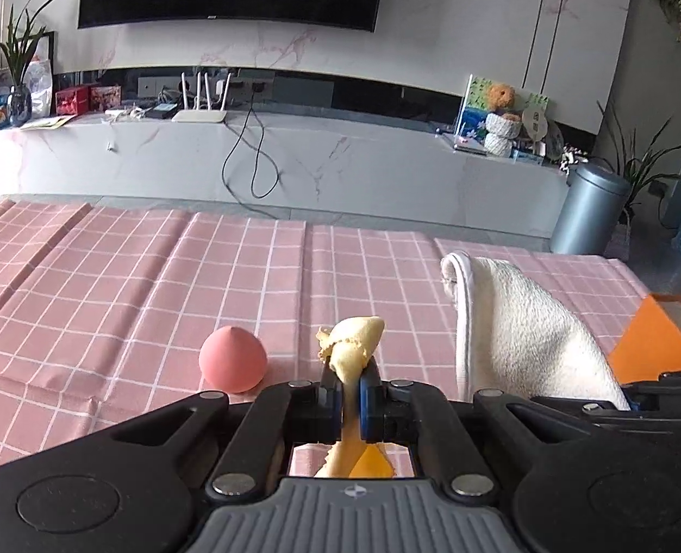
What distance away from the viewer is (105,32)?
1.267 metres

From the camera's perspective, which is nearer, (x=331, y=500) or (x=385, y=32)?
(x=331, y=500)

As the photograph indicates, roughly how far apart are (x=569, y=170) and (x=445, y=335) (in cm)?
138.3

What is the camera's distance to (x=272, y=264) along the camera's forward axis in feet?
1.541

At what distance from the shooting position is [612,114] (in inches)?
60.34

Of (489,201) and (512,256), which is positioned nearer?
(512,256)

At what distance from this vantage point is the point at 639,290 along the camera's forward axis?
0.540 m

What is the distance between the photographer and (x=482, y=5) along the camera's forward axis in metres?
1.292

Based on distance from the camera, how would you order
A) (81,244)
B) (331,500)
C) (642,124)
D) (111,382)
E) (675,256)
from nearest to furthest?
(331,500) < (111,382) < (81,244) < (642,124) < (675,256)

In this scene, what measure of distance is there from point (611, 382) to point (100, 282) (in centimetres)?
46.7

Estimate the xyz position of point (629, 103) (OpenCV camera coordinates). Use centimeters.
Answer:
(143.6, -86.2, 150.8)

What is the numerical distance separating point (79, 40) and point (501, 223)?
200.8 centimetres

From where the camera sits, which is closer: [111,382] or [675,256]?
[111,382]

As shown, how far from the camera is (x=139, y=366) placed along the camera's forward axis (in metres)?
0.315

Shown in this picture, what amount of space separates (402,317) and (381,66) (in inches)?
53.33

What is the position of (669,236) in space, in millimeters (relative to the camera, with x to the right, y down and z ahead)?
(2045, -241, 1904)

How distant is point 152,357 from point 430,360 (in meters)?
0.254

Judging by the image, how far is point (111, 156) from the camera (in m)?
1.334

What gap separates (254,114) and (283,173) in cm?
27.8

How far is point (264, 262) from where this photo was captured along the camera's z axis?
47.4cm

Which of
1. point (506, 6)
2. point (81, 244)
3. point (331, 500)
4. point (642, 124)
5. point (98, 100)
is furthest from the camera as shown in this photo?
point (642, 124)

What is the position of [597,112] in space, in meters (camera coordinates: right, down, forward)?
(1.216, -0.779, 1.536)

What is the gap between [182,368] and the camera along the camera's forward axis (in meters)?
0.323
